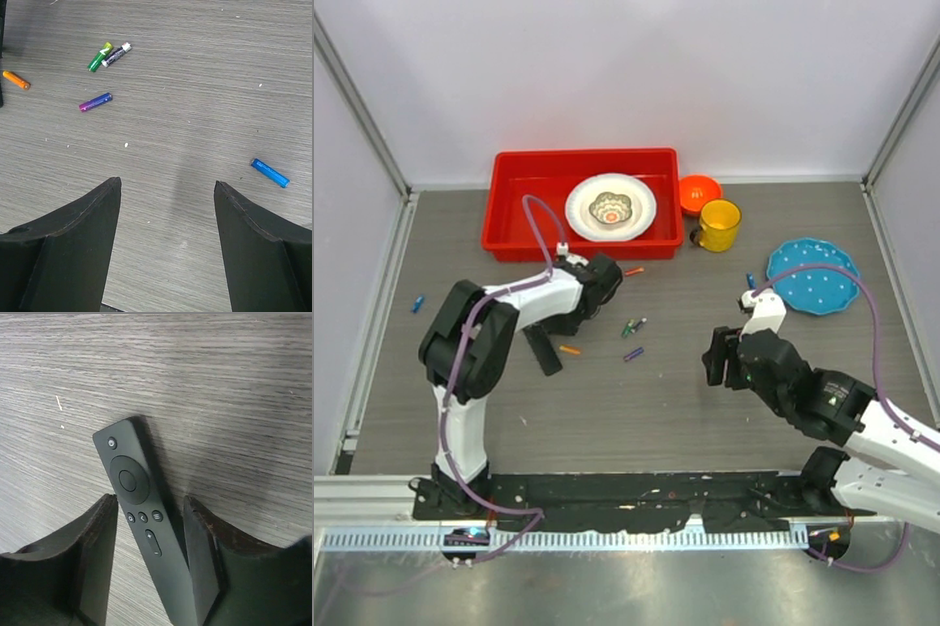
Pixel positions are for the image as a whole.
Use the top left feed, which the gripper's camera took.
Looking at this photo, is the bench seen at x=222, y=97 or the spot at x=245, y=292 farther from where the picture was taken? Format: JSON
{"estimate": "bench seen at x=222, y=97"}
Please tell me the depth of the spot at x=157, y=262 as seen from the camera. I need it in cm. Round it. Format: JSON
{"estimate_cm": 29}
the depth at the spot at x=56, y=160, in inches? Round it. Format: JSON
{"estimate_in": 13}
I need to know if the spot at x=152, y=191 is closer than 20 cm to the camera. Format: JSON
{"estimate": false}
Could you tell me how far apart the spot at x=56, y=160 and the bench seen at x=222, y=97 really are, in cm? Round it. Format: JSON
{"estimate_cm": 22}
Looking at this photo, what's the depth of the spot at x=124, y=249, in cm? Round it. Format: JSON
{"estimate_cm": 30}
